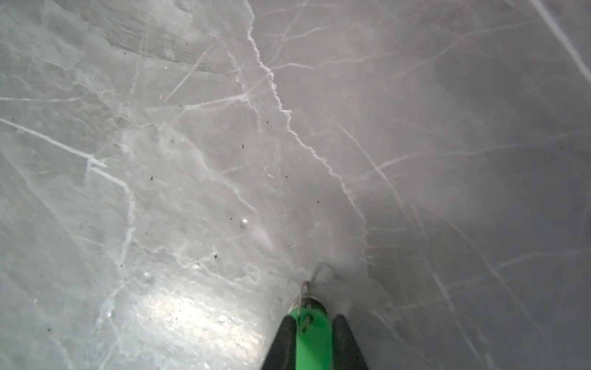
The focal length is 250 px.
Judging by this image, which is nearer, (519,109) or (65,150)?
(519,109)

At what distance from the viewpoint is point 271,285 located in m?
0.107

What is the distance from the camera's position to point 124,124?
12.1 cm

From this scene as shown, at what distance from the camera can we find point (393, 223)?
102 millimetres

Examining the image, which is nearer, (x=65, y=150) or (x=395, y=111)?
(x=395, y=111)

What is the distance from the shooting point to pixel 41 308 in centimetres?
12.1

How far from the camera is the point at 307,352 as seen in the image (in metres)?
0.093

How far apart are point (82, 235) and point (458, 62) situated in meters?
0.182

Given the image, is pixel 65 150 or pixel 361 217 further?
pixel 65 150

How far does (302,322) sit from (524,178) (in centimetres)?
10.5

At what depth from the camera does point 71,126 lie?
0.410ft

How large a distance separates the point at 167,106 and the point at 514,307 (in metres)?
0.168

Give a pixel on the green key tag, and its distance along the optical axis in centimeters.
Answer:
(310, 350), 9.3 centimeters

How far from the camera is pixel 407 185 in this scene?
102 mm

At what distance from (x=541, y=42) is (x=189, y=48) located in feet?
0.504

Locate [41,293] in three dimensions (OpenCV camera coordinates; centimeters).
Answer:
(-11.5, 4.6, 12.2)

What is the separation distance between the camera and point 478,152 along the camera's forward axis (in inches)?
3.89

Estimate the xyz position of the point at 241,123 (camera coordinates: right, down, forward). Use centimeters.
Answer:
(-2.3, -2.6, 11.3)
